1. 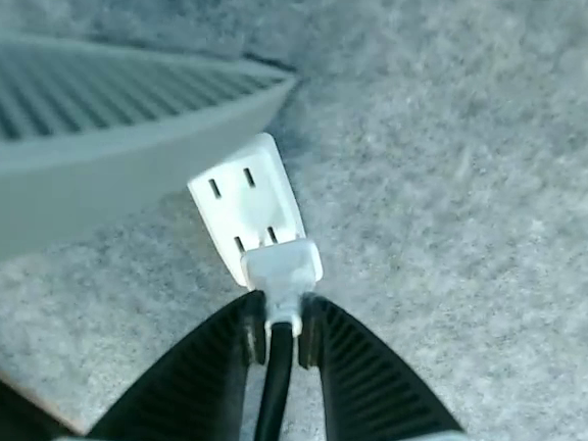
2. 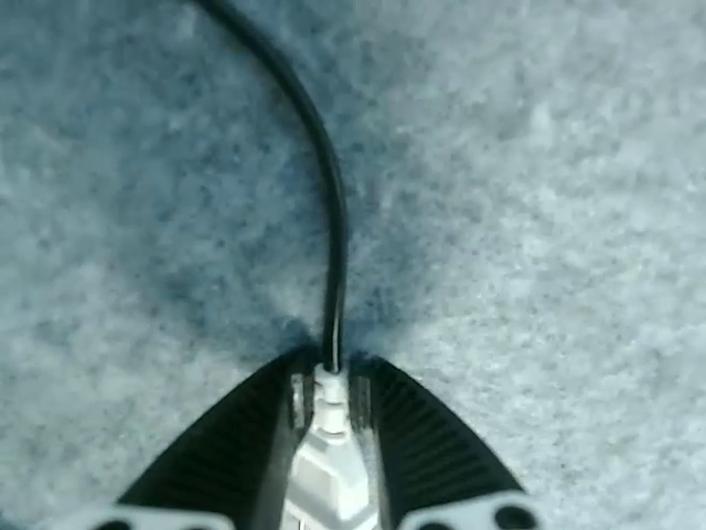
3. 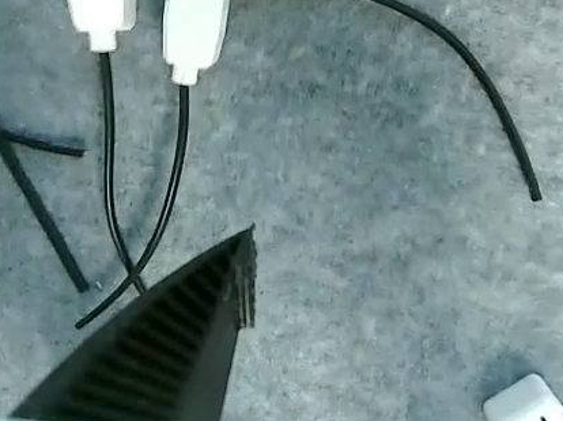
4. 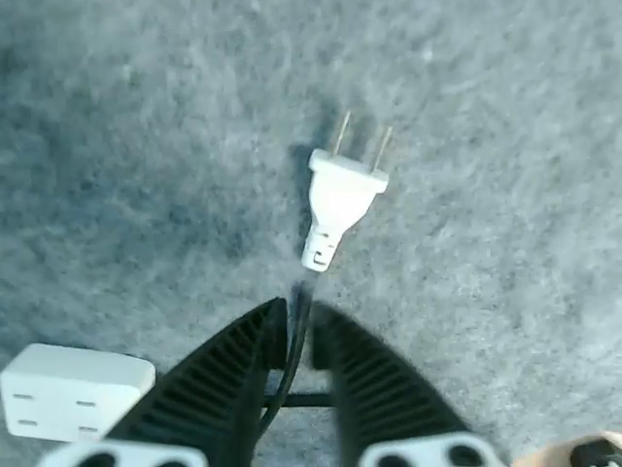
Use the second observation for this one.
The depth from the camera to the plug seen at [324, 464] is 12.2 cm.
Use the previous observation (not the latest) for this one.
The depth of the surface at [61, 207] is 24.1 cm.
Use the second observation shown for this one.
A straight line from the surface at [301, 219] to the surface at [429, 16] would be 4.6 cm long.
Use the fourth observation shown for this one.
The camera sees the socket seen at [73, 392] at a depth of 15.3 cm.
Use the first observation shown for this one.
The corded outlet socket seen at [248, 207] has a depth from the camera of 15.2 cm.
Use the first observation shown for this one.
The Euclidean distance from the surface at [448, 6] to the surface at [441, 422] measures 12.3 cm.
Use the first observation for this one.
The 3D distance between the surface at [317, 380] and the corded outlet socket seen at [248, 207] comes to 9.0 cm.
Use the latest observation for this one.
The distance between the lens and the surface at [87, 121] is 13.6 cm.
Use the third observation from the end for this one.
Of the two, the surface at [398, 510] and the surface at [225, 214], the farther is the surface at [225, 214].
